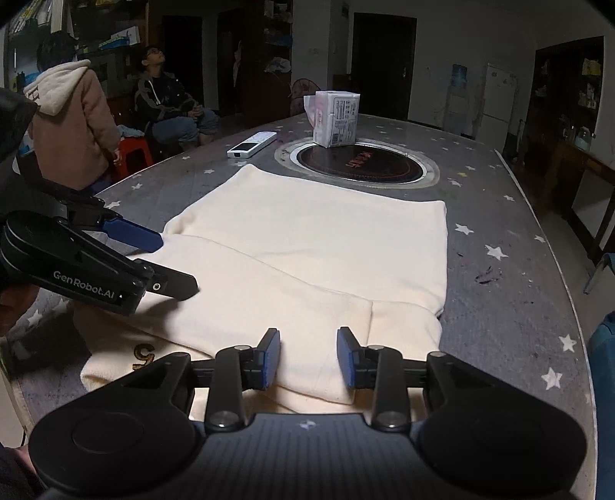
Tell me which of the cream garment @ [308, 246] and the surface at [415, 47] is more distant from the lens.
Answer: the surface at [415, 47]
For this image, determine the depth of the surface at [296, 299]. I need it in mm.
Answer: approximately 191 mm
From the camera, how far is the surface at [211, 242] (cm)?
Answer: approximately 22.9 cm
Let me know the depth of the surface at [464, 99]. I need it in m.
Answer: approximately 3.401 m
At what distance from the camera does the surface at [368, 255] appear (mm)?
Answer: approximately 249 mm
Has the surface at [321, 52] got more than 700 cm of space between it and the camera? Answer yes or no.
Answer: no
